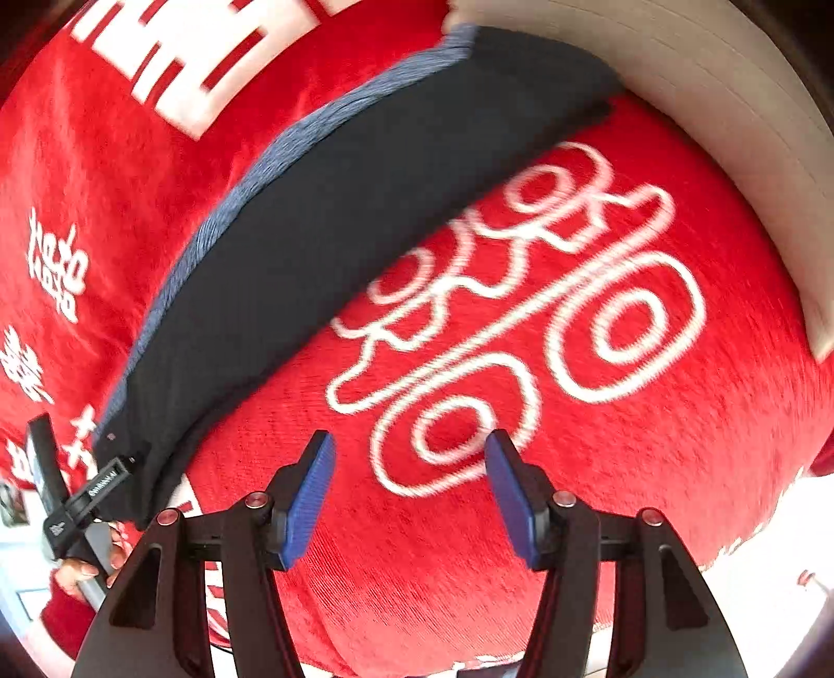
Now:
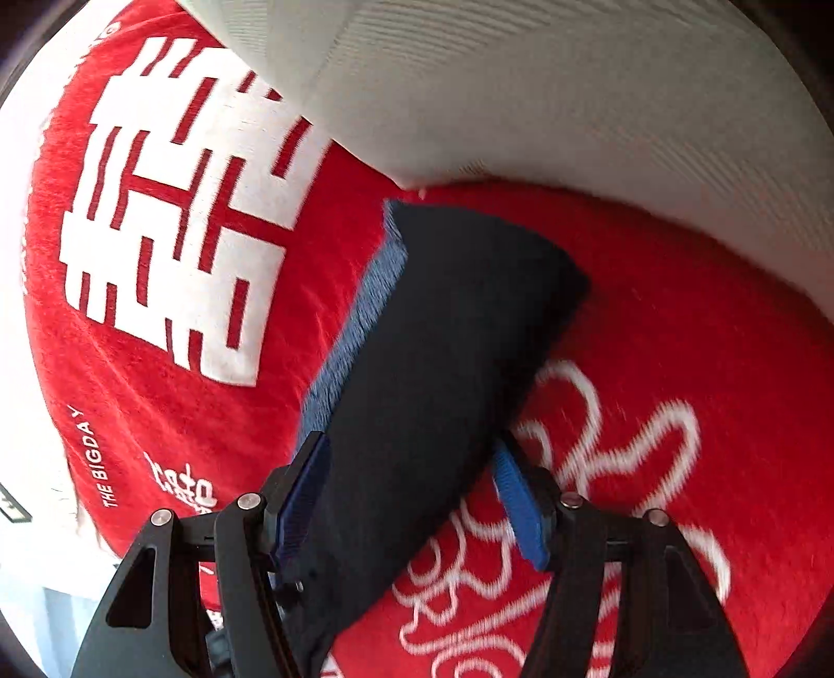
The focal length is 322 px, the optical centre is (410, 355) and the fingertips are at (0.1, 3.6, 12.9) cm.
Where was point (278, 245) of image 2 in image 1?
[316, 16]
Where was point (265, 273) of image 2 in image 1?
[285, 34]
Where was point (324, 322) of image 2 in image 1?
[309, 98]
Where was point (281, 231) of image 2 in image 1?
[326, 9]
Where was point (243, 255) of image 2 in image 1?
[279, 12]
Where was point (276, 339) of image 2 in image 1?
[249, 97]
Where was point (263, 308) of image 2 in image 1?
[259, 64]
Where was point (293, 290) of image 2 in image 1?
[296, 61]
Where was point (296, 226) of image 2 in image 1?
[341, 11]
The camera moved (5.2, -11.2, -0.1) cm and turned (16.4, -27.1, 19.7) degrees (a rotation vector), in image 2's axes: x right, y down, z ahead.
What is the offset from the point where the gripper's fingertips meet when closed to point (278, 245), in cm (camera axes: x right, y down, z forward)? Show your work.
Match in image 1: (316, 16)
Lens distortion: too large to triangulate
Depth ≈ 28.0 cm
Right of the camera ≈ -12.7 cm
Down from the camera ≈ -10.6 cm
Offset = (right, down, depth) - fingertips = (-12.7, -10.6, 28.0) - (0.1, 3.6, 12.9) = (-12.8, -14.2, 15.1) cm
Would the fingertips close on that exact spot? no
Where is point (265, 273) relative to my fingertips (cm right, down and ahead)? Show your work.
Match in image 1: (285, 34)
Lens distortion: too large to triangulate
Depth ≈ 28.9 cm
Right of the camera ≈ -14.4 cm
Down from the camera ≈ -8.2 cm
Offset = (right, down, depth) - fingertips = (-14.4, -8.2, 28.9) - (0.1, 3.6, 12.9) = (-14.5, -11.8, 16.0) cm
Would the fingertips close on that exact spot? no
